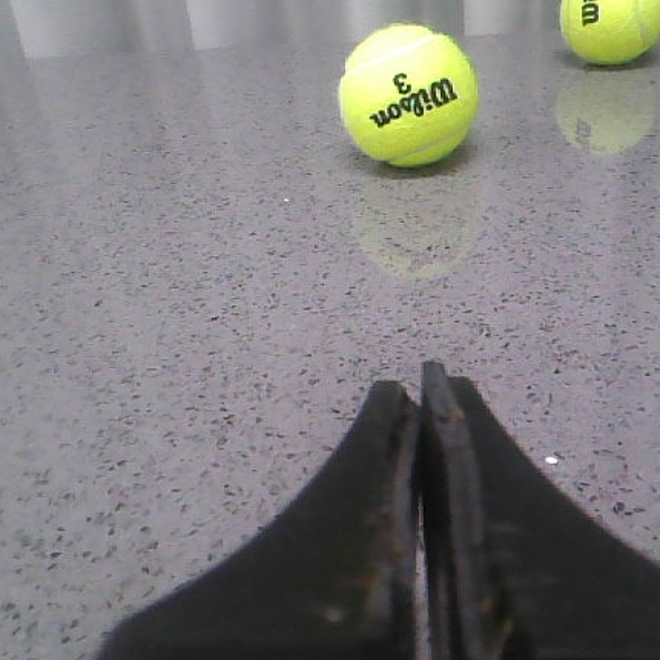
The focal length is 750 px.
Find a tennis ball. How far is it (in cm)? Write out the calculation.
Pixel: (407, 92)
Endpoints: (408, 25), (408, 166)
Span in pixels = 166 - 25 = 141 px
Actual span ≈ 6.6 cm
Distance = focal length × actual span / span in pixels = 750 × 6.6 / 141 = 35.1 cm
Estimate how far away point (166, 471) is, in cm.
20.2
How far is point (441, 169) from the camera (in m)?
0.374
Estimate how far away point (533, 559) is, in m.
0.070
